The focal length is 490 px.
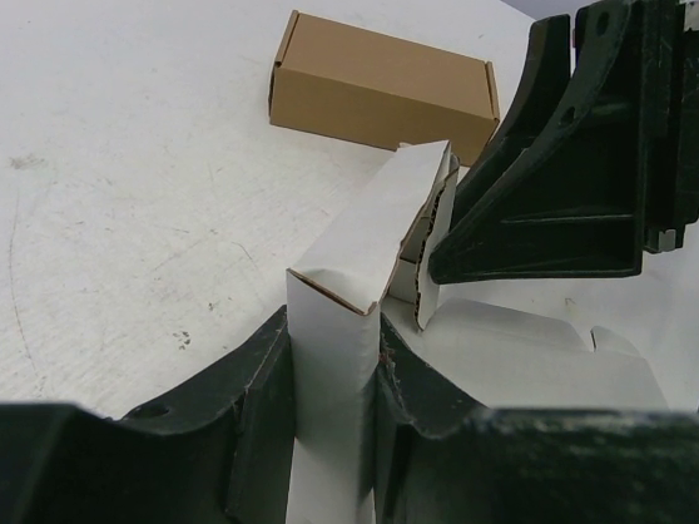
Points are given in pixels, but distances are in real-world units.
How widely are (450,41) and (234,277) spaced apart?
1.350ft

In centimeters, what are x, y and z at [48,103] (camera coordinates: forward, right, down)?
(36.7, -22.6, -11.9)

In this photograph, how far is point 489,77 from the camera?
1.398 feet

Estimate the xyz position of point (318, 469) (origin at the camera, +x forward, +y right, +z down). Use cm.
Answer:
(13.9, -0.9, 5.9)

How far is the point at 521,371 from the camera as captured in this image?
23.7cm

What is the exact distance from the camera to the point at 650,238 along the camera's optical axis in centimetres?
18.8

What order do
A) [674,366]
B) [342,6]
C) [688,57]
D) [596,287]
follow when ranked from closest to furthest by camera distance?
[688,57]
[674,366]
[596,287]
[342,6]

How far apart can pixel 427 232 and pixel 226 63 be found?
0.332 meters

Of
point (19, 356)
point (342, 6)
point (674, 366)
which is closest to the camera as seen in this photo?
point (19, 356)

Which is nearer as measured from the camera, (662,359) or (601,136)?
(601,136)

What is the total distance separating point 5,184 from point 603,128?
0.341m

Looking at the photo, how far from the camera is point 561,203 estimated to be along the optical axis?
18.6cm

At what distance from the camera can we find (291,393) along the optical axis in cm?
12.4

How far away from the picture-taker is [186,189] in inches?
13.51

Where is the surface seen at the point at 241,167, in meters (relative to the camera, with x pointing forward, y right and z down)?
(0.369, -0.081, -0.071)

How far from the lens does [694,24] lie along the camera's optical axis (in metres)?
0.163

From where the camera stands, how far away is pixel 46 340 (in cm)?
25.9

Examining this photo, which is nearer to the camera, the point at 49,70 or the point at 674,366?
the point at 674,366

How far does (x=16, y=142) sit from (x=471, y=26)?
0.507m

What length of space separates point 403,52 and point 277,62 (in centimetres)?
11.5

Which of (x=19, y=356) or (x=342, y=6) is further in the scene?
(x=342, y=6)

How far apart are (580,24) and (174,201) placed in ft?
0.853

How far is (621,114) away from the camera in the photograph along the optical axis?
0.170 metres
